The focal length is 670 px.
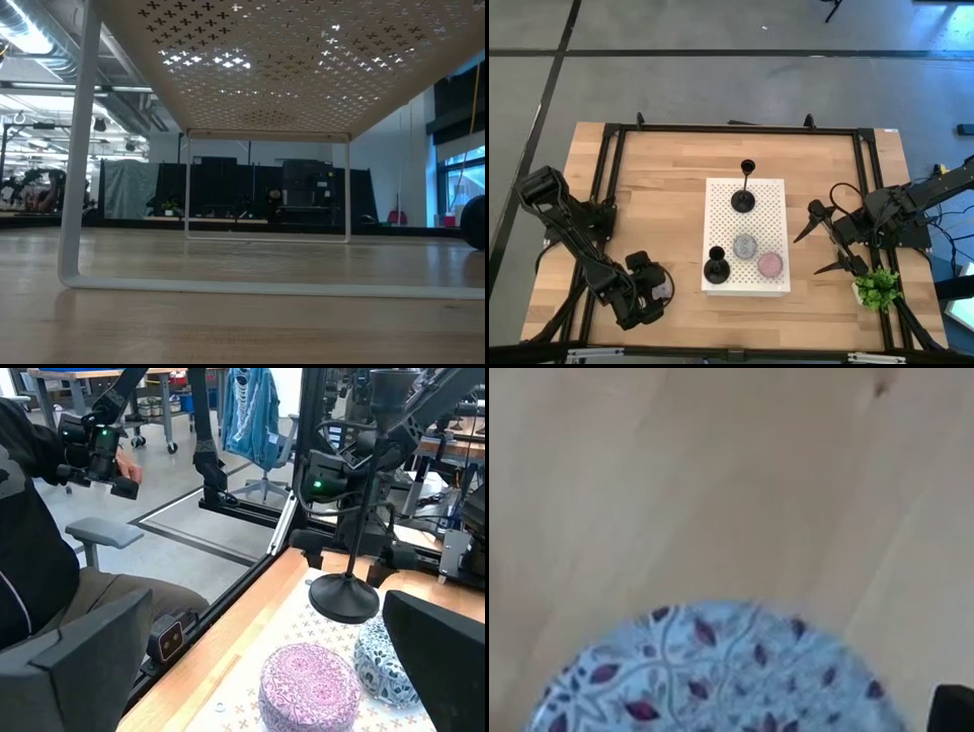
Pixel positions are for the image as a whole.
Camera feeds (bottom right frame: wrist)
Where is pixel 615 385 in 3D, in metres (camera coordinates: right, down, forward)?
(-0.027, -0.037, 0.152)

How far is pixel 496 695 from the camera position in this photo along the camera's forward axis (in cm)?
12.7

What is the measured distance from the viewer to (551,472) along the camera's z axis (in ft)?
0.467

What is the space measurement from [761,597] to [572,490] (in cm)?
4.7

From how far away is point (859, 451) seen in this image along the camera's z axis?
0.163 metres

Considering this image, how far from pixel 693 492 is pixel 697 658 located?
0.197ft

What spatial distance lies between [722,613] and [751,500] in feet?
0.185

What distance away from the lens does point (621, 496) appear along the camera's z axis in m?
0.145

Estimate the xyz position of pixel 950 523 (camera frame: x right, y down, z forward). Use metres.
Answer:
(0.050, -0.006, 0.163)

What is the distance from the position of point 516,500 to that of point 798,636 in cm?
7.1

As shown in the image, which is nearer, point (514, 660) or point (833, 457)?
point (514, 660)

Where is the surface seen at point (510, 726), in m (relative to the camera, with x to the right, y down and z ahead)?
(-0.044, 0.035, 0.126)

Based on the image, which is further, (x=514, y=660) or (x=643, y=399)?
(x=643, y=399)

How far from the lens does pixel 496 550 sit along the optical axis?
0.442ft

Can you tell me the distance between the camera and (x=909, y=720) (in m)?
0.148

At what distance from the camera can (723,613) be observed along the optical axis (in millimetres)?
100

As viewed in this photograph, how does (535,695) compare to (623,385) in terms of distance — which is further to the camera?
(623,385)

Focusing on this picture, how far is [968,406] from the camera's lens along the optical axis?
0.174 m

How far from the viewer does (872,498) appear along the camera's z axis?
0.525 feet

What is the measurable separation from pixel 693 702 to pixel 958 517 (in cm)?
9.5
